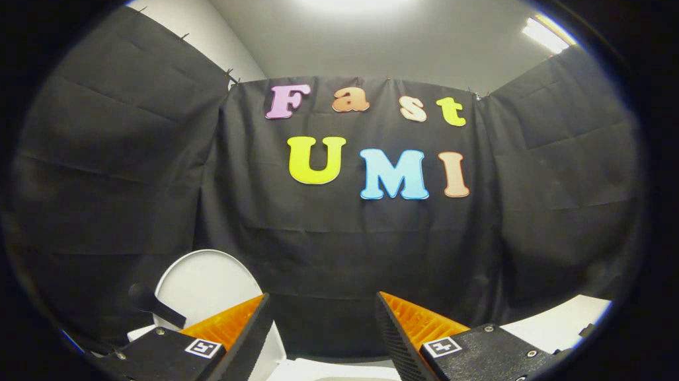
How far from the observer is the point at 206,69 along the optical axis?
1.03m

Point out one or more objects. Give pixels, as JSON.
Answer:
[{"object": "white toilet lid", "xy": [201, 286]}]

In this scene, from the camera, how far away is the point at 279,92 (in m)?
1.33

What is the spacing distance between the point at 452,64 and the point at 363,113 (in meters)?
1.72

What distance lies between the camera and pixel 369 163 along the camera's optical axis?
1152 millimetres

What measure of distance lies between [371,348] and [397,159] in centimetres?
121.8

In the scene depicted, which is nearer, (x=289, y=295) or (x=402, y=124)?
(x=289, y=295)

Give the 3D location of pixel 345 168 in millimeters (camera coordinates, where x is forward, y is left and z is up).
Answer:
(1149, -32, 138)

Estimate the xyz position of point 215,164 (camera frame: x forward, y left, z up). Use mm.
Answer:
(1139, 733, 189)

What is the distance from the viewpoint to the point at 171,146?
33.67 inches

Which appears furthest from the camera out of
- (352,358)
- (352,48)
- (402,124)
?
(352,48)

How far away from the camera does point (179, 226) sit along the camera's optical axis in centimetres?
89.6

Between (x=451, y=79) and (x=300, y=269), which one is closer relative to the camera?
(x=300, y=269)

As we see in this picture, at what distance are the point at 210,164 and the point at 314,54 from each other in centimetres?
205.0

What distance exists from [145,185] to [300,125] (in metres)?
0.94

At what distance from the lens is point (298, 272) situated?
3.201ft

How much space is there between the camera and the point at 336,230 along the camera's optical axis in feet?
3.42

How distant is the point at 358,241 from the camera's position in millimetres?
1024
